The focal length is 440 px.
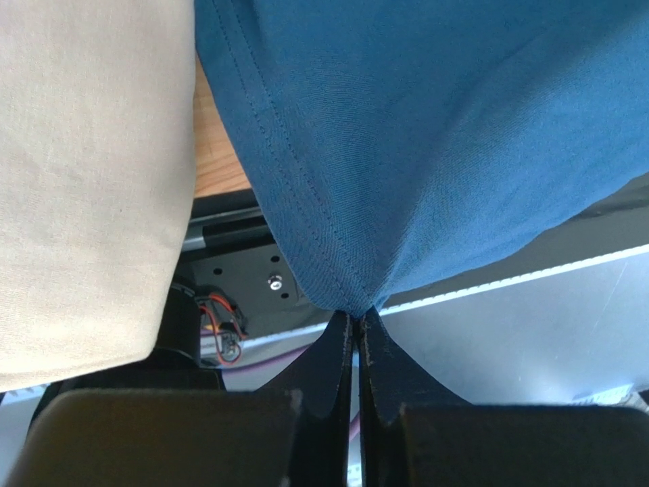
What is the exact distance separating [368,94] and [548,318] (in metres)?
0.40

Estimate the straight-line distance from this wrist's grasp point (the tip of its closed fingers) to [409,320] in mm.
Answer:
277

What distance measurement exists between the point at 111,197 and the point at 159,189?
1.5cm

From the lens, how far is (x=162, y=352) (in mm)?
261

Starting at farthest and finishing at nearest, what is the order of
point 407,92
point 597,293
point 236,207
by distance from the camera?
point 597,293 > point 236,207 > point 407,92

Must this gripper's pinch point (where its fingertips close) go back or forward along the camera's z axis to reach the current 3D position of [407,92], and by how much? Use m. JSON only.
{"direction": "forward", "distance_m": 0.028}

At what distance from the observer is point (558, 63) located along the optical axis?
18.2 cm

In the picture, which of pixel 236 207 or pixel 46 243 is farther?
pixel 236 207

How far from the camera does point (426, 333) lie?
432 millimetres

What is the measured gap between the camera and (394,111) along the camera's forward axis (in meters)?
0.17

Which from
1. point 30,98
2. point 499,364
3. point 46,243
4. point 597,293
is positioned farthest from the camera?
point 499,364

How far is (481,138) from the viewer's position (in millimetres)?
175

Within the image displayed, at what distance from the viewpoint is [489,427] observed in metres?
0.03

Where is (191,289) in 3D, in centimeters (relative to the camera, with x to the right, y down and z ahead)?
(-9.1, 3.1, 30.9)

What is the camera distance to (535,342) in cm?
49.6

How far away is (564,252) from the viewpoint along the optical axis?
0.39m

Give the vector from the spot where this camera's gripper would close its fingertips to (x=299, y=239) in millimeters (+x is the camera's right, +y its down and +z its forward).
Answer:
(-19, -22, 0)

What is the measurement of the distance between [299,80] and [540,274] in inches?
13.28

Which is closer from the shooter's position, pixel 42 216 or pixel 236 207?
pixel 42 216

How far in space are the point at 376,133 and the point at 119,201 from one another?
0.311ft

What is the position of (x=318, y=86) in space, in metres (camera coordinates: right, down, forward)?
(-0.002, -0.059, 0.165)

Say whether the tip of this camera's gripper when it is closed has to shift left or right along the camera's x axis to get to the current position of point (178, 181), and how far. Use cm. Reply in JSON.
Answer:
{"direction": "left", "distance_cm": 6.3}

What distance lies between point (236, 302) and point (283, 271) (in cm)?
4.6

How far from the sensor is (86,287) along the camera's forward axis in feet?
0.54

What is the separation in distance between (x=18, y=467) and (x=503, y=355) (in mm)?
535

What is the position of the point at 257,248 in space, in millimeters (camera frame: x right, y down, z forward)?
(-46, 4, 310)
